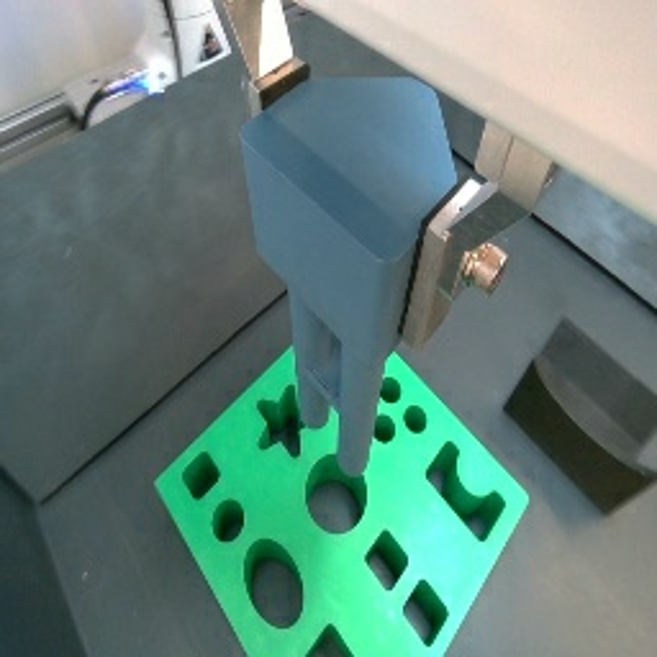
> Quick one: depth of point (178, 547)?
About 0.367 meters
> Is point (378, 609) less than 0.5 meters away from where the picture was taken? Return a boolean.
True
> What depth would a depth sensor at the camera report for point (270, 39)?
About 0.134 meters
